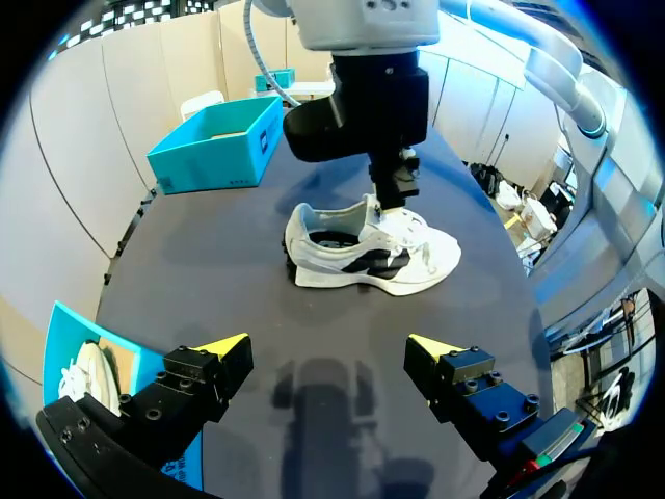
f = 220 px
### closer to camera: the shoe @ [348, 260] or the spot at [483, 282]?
the shoe @ [348, 260]

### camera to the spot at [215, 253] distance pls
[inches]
14.6 inches

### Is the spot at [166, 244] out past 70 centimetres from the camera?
no

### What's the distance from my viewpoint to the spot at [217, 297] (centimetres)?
31.9 centimetres

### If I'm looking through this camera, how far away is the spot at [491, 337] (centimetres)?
28.6 centimetres

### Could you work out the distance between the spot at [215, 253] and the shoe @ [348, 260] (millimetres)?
253 millimetres

